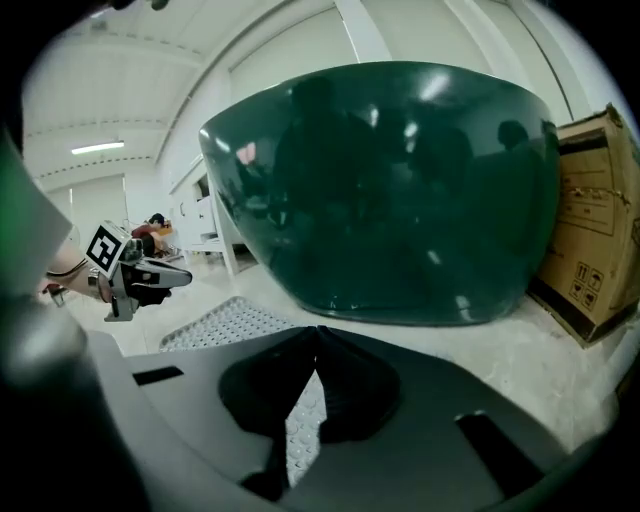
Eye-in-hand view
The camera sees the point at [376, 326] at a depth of 393mm.
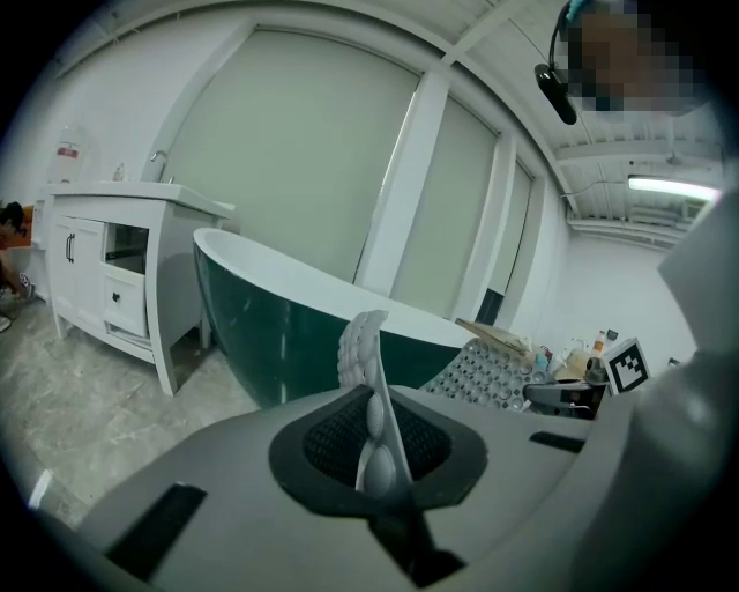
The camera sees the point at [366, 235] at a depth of 1175mm.
